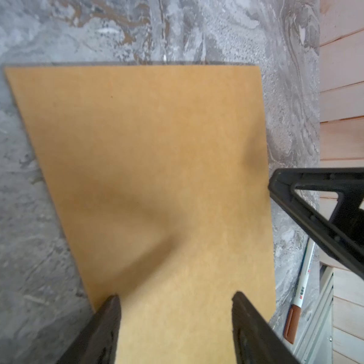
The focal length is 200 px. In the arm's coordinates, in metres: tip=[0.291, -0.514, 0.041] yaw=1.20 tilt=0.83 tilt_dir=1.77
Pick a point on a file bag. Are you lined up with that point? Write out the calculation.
File bag: at (142, 157)
Going straight down, the gripper lands at: (151, 285)
Gap right in the picture ≈ -0.007 m
Gap up in the picture ≈ 0.064 m
Picture right, in the arm's axes = (cos(yaw), sin(yaw)) = (cos(1.20), sin(1.20)) = (0.362, 0.932)
Picture up, in the arm's axes = (-sin(yaw), cos(yaw)) = (-0.932, 0.362)
Move = gap right × picture right + gap up × picture up = -0.007 × (0.362, 0.932) + 0.064 × (-0.932, 0.362) = (-0.062, 0.017) m
Goal = tip + move = (0.291, -0.514) + (-0.062, 0.017) = (0.229, -0.497) m
Distance to move = √((-0.062)² + 0.017²) = 0.064 m
Lined up (within 0.02 m)? 0.064 ≥ 0.02, so no
